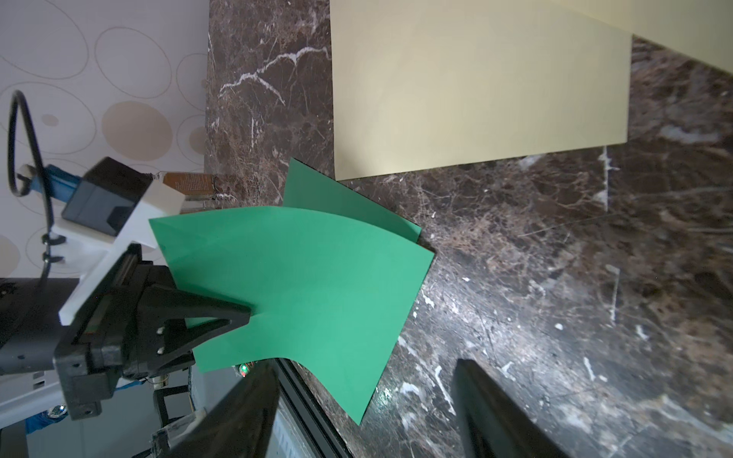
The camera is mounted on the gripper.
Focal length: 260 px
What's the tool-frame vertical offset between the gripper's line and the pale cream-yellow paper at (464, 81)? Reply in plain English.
Around 3.6in up, I think.
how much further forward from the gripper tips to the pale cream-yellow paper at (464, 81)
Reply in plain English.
Approx. 4.6in.
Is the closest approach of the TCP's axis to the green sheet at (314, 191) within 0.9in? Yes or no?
No.
